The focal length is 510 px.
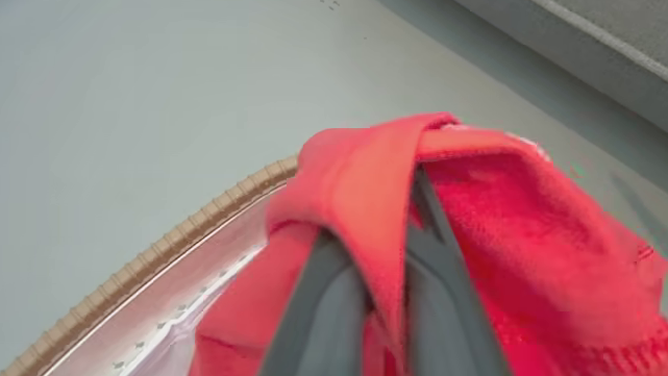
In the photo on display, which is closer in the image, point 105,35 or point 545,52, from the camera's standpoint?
point 545,52

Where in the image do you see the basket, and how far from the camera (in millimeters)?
[120, 290], 266 millimeters

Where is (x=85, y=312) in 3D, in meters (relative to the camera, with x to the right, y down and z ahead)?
(-0.121, 0.061, 0.258)

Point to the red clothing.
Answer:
[538,268]

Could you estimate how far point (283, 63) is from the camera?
0.526 meters

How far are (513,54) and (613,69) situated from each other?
0.146 meters

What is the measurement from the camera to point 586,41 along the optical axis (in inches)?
14.95

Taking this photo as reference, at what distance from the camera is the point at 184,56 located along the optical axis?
53.1 centimetres

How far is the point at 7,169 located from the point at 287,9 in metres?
0.314

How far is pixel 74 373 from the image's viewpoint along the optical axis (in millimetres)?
268

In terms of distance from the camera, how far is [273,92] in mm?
509

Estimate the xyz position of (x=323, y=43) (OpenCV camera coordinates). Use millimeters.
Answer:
(-9, -153, 536)

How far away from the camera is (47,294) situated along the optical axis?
0.425m

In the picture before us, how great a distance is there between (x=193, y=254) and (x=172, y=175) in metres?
0.202

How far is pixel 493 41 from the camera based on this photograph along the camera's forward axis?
0.526 meters

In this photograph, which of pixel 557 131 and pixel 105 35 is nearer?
pixel 557 131

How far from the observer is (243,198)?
28.4 cm

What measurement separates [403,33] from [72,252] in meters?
0.380
